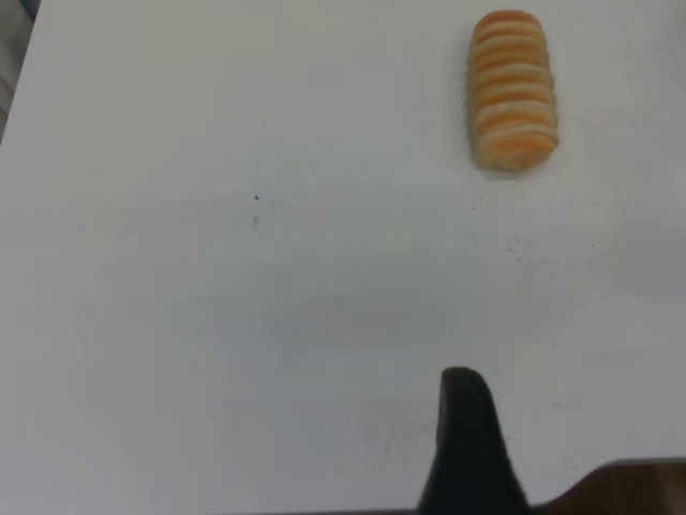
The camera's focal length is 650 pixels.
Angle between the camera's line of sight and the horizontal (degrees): 63 deg
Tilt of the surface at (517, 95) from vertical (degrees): 85 deg
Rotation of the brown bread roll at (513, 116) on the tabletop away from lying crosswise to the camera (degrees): 88 deg
